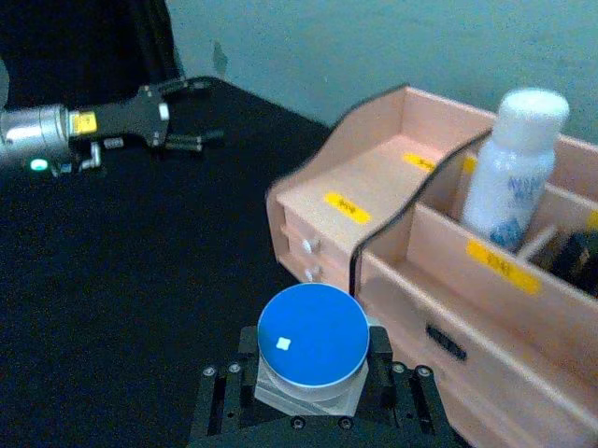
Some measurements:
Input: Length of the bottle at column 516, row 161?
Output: 3.9 inches
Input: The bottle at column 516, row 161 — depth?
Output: 8.7 inches
